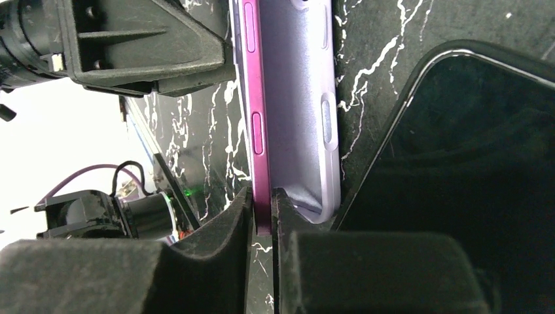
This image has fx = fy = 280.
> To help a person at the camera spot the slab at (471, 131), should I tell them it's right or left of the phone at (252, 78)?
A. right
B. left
A
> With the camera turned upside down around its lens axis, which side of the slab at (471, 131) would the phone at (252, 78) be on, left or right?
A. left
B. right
B
